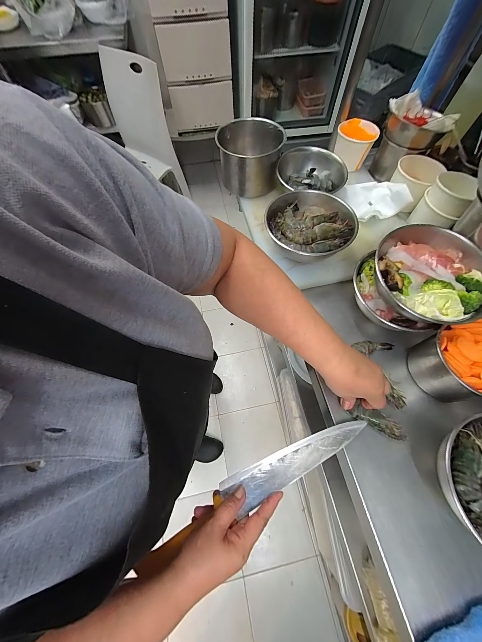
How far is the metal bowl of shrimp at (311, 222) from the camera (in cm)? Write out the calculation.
Edges: (264, 224), (358, 224)
Actual size: about 18.5 cm
Size in pixels = 358 - 264 = 94 px
Focal length: about 230 px
Depth = focal length * actual size / size in pixels = 230 * 18.5 / 94 = 45.3 cm
